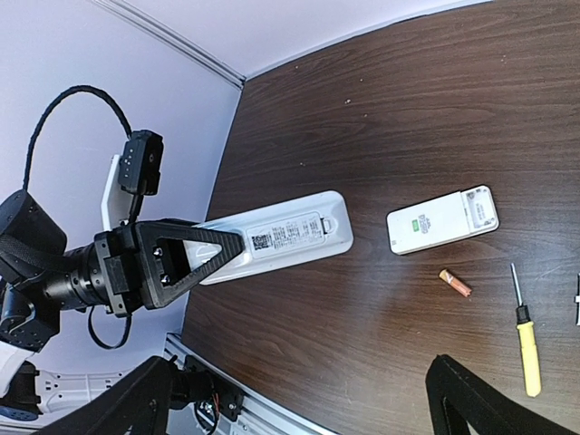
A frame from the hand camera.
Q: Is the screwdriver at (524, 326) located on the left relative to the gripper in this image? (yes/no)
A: no
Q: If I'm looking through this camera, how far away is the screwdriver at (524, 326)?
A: approximately 24.0 cm
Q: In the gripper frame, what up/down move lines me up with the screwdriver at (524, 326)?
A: down: 11.4 cm
